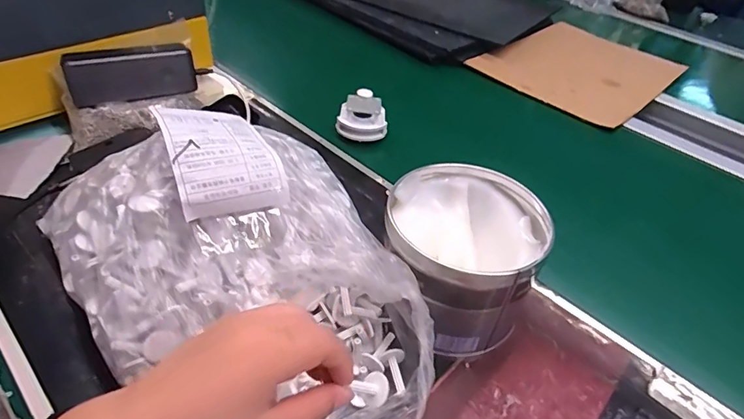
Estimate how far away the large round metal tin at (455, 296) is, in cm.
39.0
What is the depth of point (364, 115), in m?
0.591
